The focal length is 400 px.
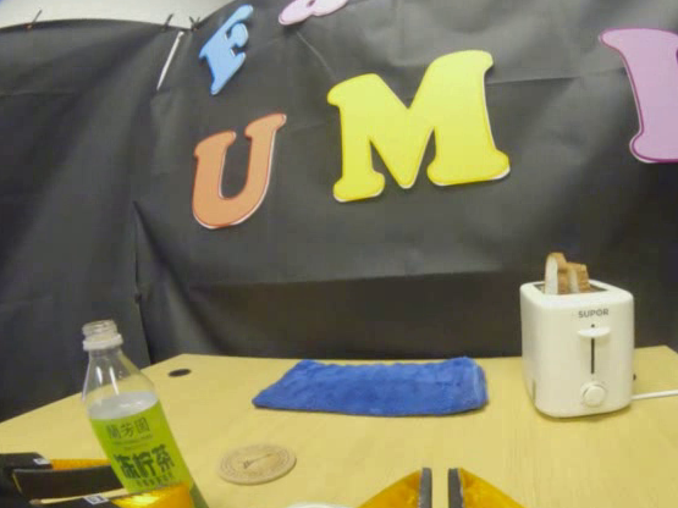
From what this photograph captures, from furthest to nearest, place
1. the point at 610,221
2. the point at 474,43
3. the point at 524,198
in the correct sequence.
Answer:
the point at 474,43 → the point at 524,198 → the point at 610,221

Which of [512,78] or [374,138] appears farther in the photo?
[374,138]

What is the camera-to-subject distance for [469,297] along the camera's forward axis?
2.167ft

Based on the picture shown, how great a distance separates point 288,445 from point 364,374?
0.21 m

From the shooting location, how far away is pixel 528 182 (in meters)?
0.60

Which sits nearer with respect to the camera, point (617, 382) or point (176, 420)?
point (617, 382)

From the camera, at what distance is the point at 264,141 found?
965mm

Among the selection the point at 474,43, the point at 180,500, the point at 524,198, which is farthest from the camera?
the point at 474,43

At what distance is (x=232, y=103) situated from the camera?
1.06 metres

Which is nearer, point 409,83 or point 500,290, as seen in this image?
point 500,290

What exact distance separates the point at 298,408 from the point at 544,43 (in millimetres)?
858

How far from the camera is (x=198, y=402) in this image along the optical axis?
60.9cm

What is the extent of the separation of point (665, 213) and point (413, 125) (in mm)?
510

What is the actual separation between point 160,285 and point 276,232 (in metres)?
0.53

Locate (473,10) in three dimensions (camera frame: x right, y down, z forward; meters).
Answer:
(0.242, -0.643, 0.685)

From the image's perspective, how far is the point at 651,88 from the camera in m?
0.44

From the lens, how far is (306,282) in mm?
839

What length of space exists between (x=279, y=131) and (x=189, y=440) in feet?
2.60

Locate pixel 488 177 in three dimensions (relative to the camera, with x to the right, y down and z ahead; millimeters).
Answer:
(257, -161, 648)

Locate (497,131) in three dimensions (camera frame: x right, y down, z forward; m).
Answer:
(0.273, -0.264, 0.639)

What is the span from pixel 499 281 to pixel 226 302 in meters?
0.68

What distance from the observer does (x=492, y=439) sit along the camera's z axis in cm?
36.1

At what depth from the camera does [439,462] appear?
0.33 metres
